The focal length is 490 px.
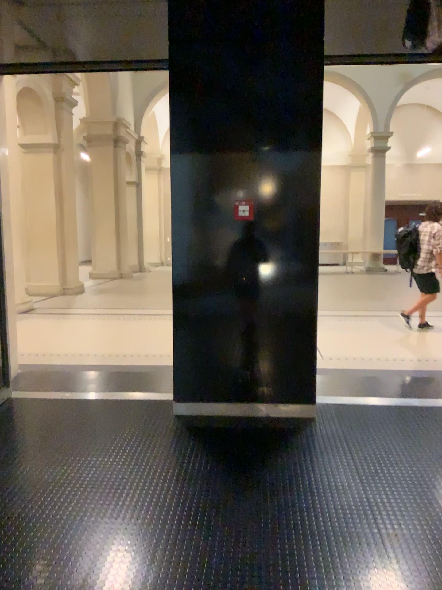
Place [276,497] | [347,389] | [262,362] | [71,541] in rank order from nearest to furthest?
[71,541], [276,497], [262,362], [347,389]

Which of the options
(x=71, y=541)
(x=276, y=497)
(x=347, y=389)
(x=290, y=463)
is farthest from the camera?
(x=347, y=389)

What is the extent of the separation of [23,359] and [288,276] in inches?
107

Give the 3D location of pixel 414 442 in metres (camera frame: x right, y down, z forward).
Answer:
(1.22, 0.95, 3.13)

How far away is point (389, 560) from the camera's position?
209 centimetres

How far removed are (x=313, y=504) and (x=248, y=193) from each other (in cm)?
197

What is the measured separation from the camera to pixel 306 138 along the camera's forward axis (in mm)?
3277

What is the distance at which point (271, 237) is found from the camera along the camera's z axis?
3.37 metres

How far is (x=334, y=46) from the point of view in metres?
3.59

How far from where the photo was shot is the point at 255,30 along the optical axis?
10.6ft

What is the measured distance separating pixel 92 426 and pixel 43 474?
628 millimetres

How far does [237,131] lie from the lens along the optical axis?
10.8ft

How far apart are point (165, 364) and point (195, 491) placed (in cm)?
215

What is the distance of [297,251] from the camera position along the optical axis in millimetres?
3373

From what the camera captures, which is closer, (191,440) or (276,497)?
(276,497)

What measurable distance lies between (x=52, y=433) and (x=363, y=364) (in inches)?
113

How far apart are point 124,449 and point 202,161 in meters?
1.94

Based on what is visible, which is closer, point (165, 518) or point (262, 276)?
point (165, 518)

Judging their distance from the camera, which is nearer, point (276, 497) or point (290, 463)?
point (276, 497)

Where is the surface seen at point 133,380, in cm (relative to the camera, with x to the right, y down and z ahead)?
(-82, 80, 456)

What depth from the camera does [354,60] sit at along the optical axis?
3566 millimetres

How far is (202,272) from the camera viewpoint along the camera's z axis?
11.2 ft

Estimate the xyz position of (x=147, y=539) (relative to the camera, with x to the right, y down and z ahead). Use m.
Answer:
(-0.34, 1.11, 2.22)
